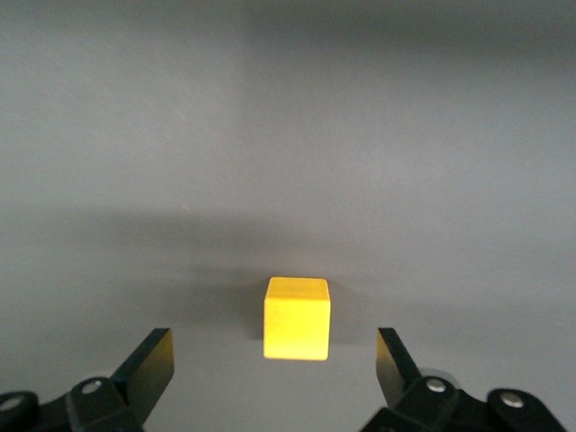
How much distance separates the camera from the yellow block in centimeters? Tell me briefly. I'd say 25.5 cm.
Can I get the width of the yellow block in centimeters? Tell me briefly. About 4.8 cm across.
